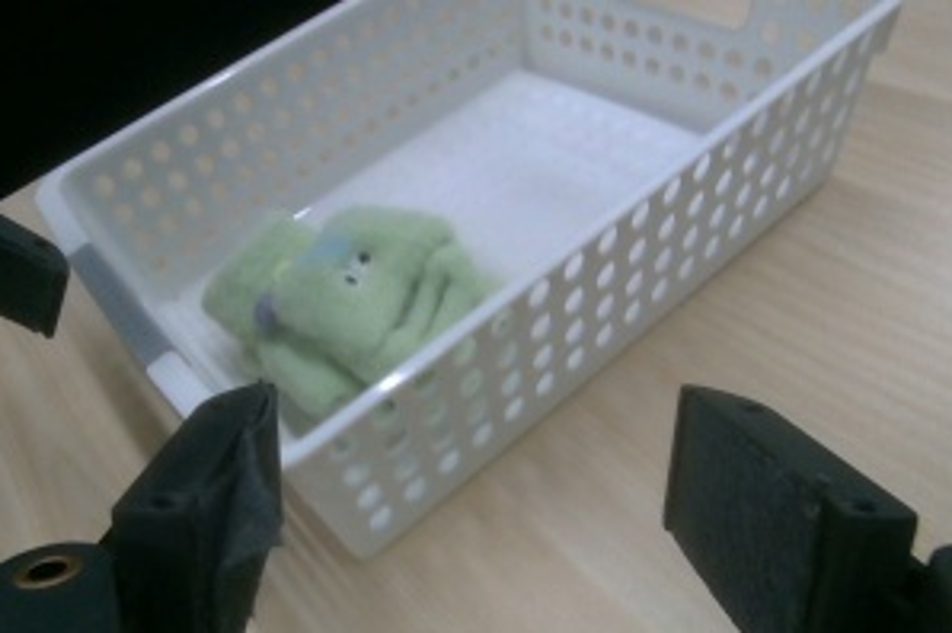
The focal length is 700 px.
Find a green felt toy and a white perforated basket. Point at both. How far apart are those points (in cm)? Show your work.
Green felt toy: pixel (330, 295), depth ~ 25.5 cm
White perforated basket: pixel (611, 132), depth ~ 35.9 cm
Offset in the image plane ~ 16.6 cm
Depth offset = 35.9 - 25.5 = 10.4 cm
Distance = sqrt(offset in the image plane**2 + depth offset**2) = sqrt(16.6**2 + 10.4**2) = 19.6 cm
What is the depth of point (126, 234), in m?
0.33
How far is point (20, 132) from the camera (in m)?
0.93
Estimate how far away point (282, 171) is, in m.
0.36
